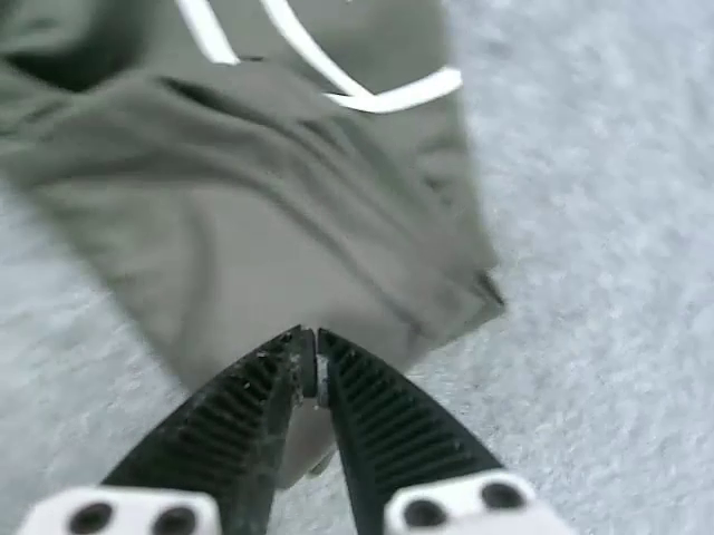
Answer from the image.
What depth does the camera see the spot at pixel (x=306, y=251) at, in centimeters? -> Around 17.4 centimeters.
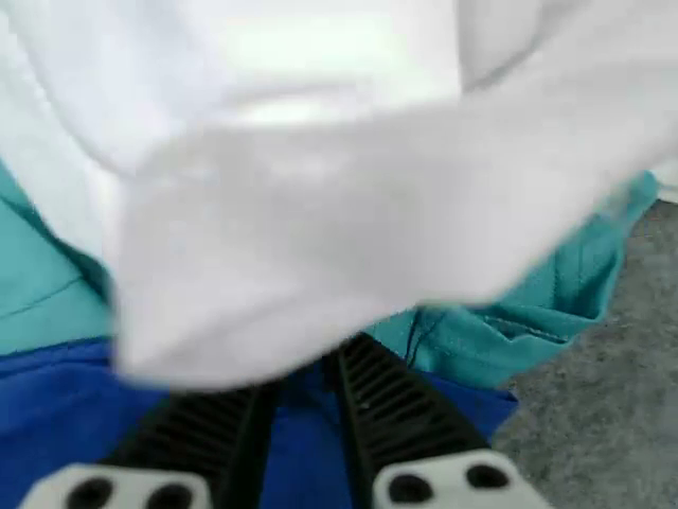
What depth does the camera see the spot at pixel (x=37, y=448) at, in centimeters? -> Around 12.8 centimeters.
